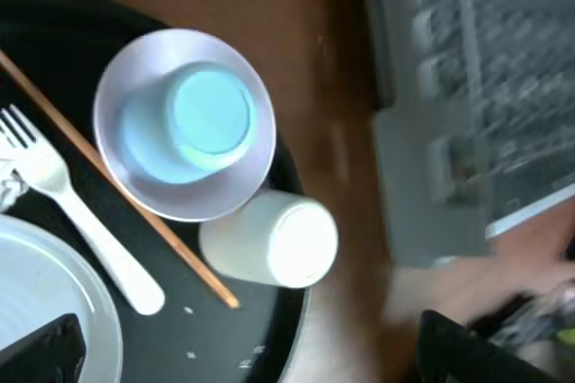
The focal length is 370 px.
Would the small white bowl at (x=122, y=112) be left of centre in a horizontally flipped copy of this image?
no
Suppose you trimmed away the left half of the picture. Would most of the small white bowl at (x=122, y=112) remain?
no
